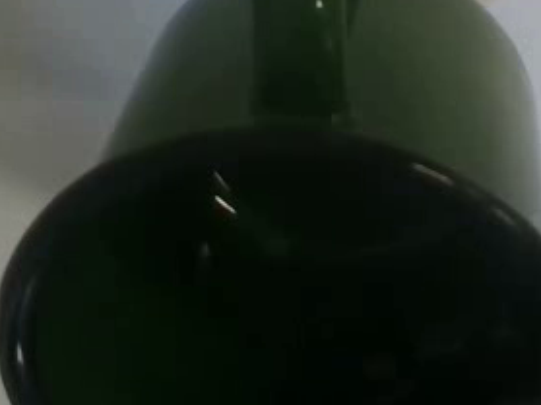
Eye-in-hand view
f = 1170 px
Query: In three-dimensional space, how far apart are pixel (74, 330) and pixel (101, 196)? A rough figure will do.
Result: around 4 centimeters
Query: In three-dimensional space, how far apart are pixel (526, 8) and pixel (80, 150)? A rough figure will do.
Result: around 12 centimeters
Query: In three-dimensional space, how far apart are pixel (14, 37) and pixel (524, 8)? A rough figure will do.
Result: around 13 centimeters
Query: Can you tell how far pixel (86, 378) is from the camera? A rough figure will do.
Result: around 19 centimeters
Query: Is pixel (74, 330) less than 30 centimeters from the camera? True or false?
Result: true
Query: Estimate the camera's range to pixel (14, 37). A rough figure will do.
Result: around 30 centimeters
